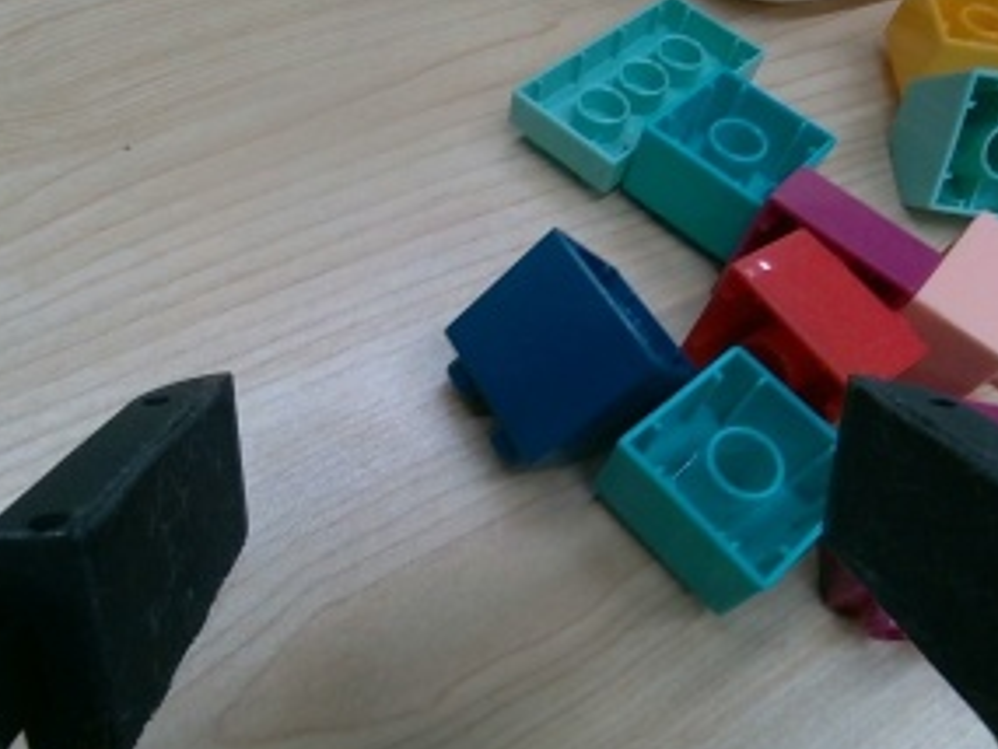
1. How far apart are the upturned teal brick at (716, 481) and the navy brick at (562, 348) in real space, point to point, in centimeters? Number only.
3.4
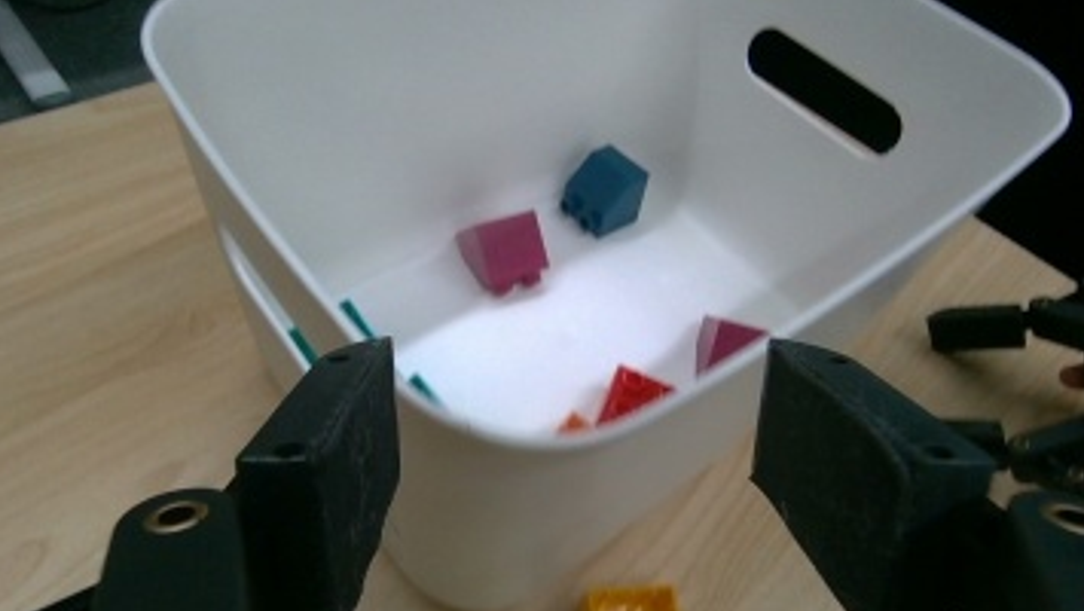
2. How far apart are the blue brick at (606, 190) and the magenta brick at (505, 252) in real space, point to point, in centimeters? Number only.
7.1
